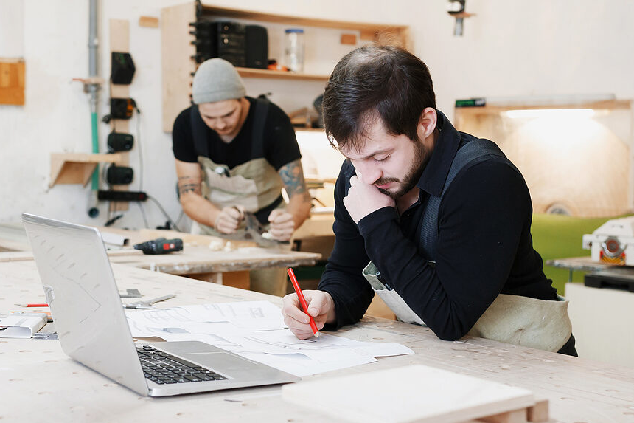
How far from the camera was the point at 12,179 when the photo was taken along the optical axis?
5.16m

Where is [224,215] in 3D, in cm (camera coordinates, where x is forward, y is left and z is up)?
(370, 38, -2)

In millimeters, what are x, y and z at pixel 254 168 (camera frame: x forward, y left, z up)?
(4021, 281, 192)

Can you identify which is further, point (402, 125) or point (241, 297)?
point (241, 297)

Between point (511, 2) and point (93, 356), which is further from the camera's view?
point (511, 2)

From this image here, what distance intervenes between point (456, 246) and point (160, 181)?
4.22 metres

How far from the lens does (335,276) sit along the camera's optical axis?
191cm

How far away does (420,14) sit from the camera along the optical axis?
6428mm

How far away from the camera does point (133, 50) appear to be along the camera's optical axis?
5535 millimetres

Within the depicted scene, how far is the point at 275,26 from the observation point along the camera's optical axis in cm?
600

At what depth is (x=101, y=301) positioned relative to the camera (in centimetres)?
124

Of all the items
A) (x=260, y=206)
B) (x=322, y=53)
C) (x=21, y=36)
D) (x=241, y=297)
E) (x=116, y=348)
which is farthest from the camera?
(x=322, y=53)

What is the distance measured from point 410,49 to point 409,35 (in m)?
0.10

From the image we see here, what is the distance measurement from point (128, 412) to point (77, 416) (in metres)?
0.07

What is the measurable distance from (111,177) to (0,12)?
119 cm

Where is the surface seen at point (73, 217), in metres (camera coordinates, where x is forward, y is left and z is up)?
(5.40, 1.49, -0.04)

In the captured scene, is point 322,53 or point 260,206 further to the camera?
point 322,53

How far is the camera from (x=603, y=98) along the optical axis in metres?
4.69

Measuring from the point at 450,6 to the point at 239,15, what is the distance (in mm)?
1459

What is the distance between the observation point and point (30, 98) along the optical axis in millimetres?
5179

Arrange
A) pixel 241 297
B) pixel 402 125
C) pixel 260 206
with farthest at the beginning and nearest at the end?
pixel 260 206 → pixel 241 297 → pixel 402 125

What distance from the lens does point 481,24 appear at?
610cm

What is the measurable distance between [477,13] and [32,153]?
306 centimetres
